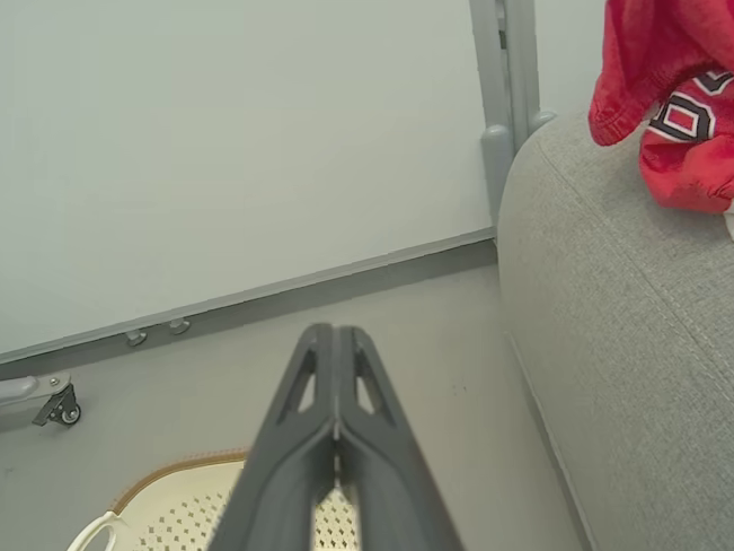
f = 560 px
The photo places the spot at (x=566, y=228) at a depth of 41.1 cm.
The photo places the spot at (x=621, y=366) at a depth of 31.9 cm.
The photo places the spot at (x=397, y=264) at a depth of 98.0 cm.
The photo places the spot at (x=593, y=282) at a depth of 36.4 cm.
